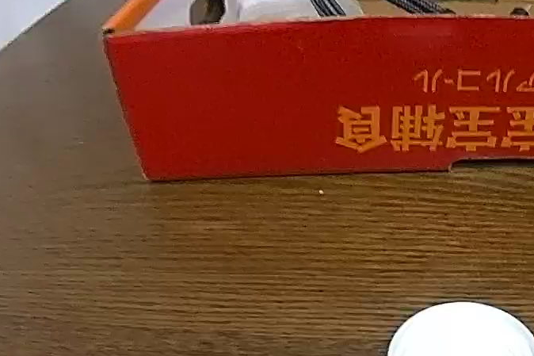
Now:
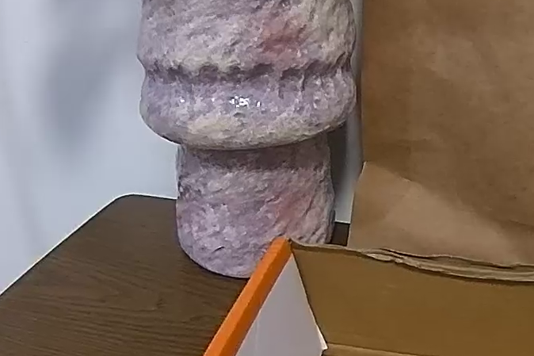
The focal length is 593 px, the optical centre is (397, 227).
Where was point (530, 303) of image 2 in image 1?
out of view
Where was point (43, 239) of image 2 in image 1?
hidden
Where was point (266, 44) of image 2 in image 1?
out of view
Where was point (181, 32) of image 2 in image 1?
out of view
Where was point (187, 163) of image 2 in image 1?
out of view
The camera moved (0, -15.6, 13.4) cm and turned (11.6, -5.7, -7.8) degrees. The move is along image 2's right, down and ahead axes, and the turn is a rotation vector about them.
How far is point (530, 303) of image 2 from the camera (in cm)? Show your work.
Same point in image 1: out of view, so can't triangulate
Estimated depth ≈ 28.1 cm
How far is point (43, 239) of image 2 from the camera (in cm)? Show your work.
Same point in image 1: hidden, so can't triangulate
Estimated depth ≈ 56.7 cm
